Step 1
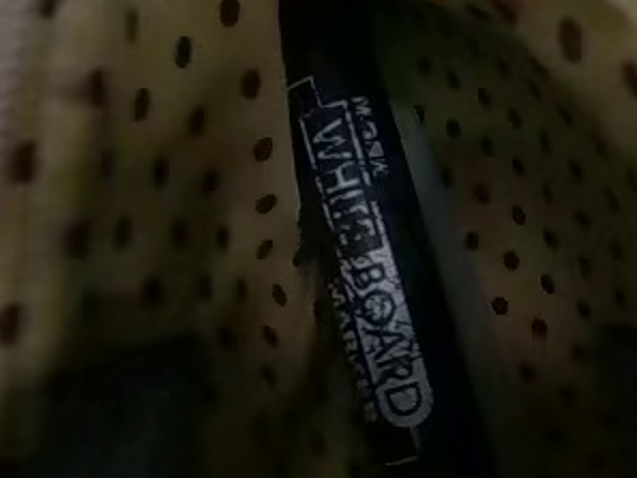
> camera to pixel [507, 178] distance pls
0.128 m
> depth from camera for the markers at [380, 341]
0.131 m
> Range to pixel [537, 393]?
0.124 m
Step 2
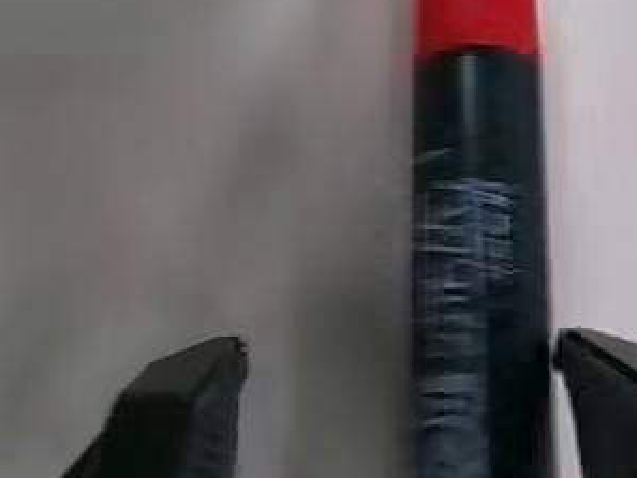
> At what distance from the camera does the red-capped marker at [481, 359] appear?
0.097 m
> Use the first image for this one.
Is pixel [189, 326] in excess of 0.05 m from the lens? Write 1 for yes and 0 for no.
1
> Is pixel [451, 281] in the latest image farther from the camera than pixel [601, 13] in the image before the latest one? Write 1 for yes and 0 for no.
1
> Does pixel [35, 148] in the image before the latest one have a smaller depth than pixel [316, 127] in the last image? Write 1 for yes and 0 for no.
1
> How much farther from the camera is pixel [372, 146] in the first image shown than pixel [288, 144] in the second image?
0.022 m
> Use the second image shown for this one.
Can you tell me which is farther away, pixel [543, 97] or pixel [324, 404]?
pixel [543, 97]
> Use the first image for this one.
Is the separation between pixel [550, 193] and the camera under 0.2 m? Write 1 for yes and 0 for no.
1
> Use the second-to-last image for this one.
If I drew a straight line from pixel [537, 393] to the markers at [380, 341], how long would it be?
0.025 m
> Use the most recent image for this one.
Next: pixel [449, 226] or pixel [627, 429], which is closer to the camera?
pixel [627, 429]
